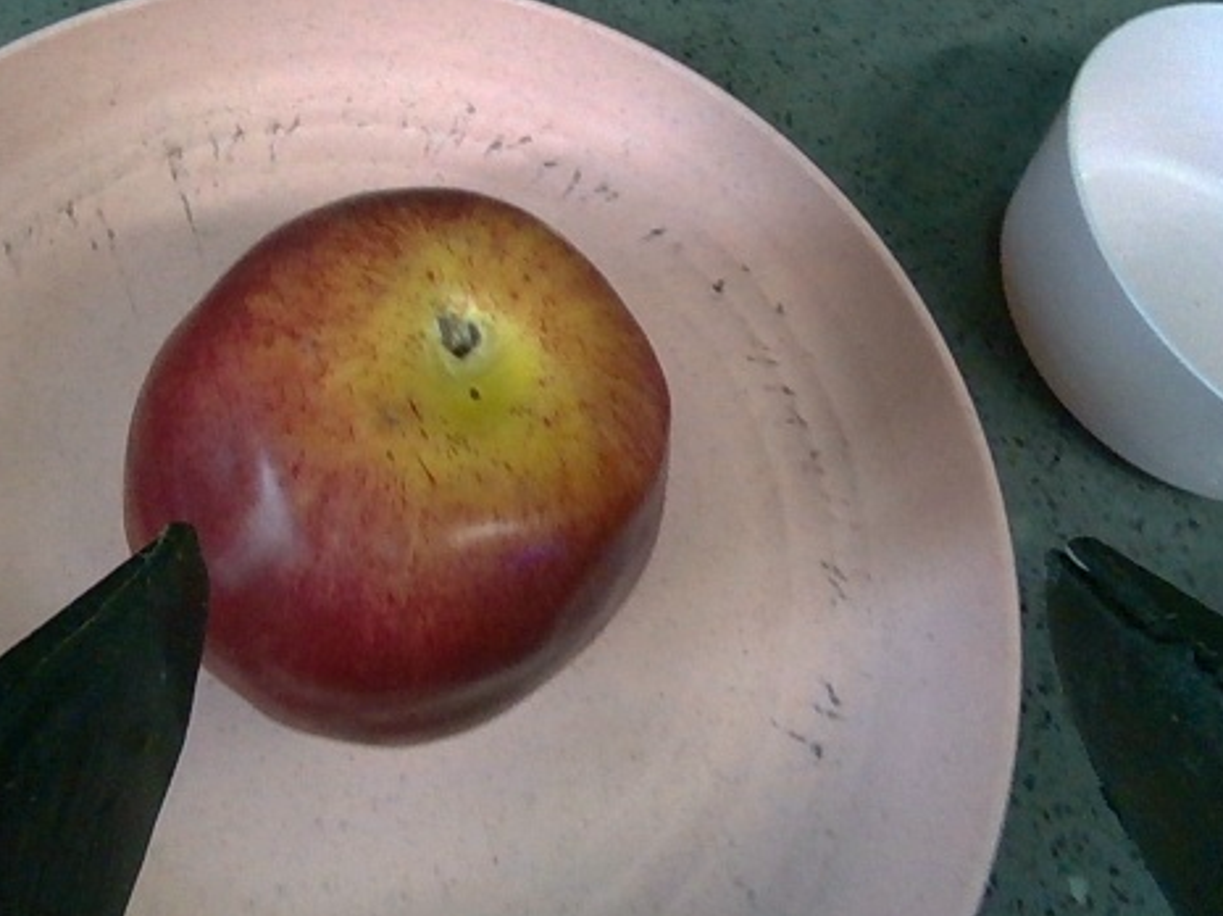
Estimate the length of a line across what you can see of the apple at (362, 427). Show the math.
Actual size ~ 6.8 cm
Endpoints: (217, 282), (582, 647)
Size in the image = sqrt((582 - 217)**2 + (647 - 282)**2) = 516 px
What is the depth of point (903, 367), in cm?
20.3
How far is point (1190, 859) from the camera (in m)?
0.08
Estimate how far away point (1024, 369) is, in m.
0.24
